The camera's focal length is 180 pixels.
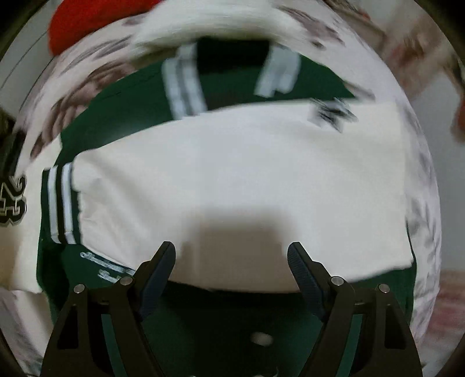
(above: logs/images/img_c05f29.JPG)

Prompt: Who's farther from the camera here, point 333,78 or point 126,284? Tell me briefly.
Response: Point 333,78 is more distant.

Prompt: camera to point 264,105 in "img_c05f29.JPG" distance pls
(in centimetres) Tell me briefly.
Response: 14.5 centimeters or so.

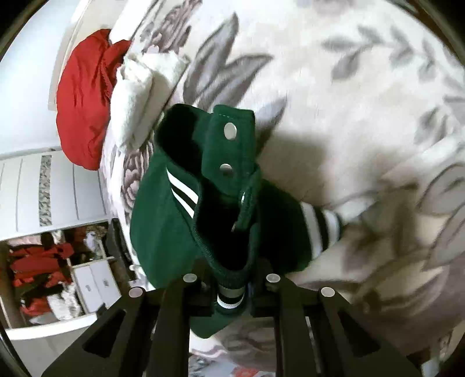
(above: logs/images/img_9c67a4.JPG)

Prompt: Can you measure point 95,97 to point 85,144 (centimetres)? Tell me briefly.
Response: The distance is about 29.4 centimeters.

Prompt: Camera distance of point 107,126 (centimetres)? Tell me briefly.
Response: 74.3 centimeters, roughly.

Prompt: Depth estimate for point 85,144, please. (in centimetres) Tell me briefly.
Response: 75.9 centimeters from the camera.

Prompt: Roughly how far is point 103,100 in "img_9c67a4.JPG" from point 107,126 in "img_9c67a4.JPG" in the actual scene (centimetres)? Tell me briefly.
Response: About 15.5 centimeters, straight-line.

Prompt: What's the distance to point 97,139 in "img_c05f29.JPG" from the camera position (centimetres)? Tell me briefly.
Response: 14.5 centimeters, roughly.

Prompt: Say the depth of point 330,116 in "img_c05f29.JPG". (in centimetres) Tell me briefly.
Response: It's about 14.3 centimeters away.

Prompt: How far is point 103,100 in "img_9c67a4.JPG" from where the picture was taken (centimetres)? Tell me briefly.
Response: Somewhere near 65.9 centimeters.

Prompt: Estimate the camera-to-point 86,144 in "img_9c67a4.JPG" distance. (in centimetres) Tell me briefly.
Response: Close to 76.1 centimeters.

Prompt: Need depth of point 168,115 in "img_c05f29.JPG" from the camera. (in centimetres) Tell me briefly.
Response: About 14.6 centimeters from the camera.

